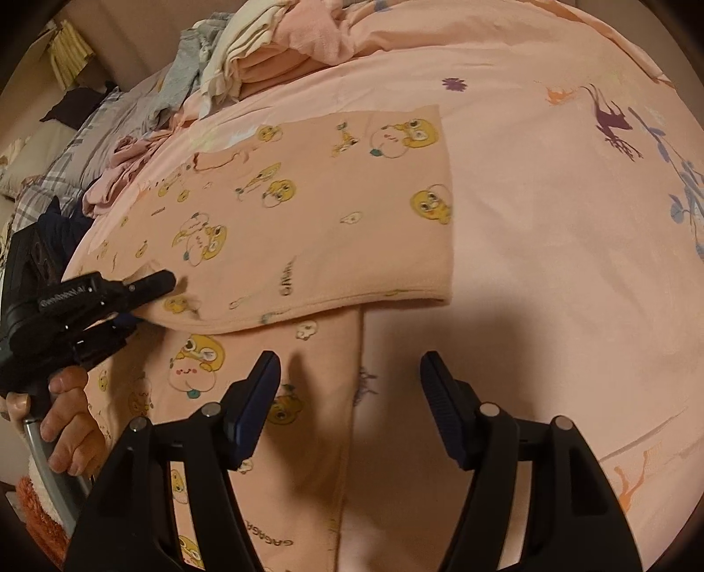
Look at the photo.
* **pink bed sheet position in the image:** (550, 220)
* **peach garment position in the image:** (308, 220)
